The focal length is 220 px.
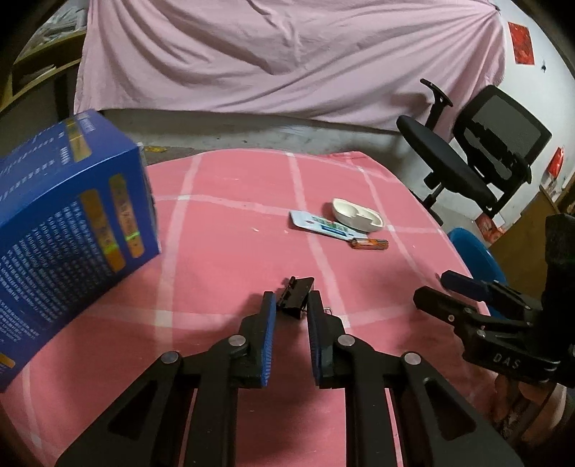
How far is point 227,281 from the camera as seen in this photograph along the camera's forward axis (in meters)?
0.126

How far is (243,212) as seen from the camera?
171mm

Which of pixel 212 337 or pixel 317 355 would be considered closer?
pixel 317 355

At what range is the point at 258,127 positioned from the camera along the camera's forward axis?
937mm

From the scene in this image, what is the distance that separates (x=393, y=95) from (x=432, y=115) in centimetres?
21.6

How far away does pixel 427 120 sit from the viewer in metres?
0.790

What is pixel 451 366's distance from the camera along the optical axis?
0.118m

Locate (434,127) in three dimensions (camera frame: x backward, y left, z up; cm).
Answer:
(-80.5, -72.2, 56.9)

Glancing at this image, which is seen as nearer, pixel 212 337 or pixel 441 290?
pixel 212 337

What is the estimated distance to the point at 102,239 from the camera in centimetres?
7.9

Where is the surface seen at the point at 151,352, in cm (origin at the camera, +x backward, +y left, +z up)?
(-8.6, 6.9, -5.6)

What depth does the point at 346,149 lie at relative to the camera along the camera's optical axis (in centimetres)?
106.7

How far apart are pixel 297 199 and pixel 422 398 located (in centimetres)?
18.9

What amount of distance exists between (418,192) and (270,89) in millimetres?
1155

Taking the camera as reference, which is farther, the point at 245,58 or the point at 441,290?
the point at 245,58

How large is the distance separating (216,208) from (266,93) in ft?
2.712

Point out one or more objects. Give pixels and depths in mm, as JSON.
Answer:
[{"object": "pink tabletop", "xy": [223, 230], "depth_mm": 152}]

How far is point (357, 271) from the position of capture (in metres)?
0.169
